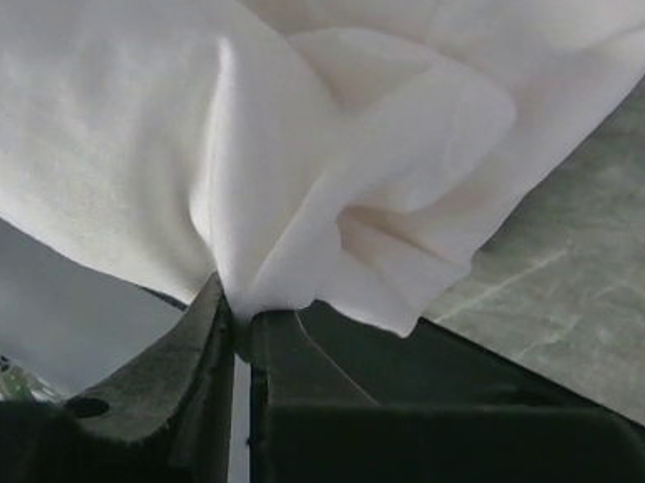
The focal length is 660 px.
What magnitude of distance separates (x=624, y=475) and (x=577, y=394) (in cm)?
32.5

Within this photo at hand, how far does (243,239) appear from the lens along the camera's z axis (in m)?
0.131

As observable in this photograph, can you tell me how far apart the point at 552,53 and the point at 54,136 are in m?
0.148

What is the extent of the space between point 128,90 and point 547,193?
17.3 centimetres

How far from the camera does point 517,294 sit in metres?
0.304

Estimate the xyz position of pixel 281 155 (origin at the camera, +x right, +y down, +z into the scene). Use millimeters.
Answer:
(-9, -19, 143)

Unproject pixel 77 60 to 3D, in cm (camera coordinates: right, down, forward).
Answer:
(-5.7, -4.2, 14.6)

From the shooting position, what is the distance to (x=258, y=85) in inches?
5.65

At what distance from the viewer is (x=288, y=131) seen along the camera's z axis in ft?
0.481

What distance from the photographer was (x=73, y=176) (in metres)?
0.149

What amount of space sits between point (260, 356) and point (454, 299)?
0.243 meters

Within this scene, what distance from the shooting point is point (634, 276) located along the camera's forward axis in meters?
0.266

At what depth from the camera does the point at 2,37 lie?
0.475 feet

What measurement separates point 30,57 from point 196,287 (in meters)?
0.067

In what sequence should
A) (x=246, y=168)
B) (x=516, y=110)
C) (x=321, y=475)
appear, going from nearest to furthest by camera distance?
(x=321, y=475)
(x=246, y=168)
(x=516, y=110)

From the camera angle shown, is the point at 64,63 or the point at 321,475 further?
the point at 64,63

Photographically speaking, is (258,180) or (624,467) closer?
(624,467)

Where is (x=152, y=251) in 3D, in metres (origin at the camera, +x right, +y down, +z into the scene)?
(-0.040, 0.002, 0.152)

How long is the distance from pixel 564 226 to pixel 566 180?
0.024 metres

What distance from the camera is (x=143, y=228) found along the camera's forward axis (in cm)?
14.9

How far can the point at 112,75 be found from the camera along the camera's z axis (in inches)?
5.74

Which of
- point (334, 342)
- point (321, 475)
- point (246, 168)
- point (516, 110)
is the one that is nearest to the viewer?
point (321, 475)

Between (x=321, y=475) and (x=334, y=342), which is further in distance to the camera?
(x=334, y=342)
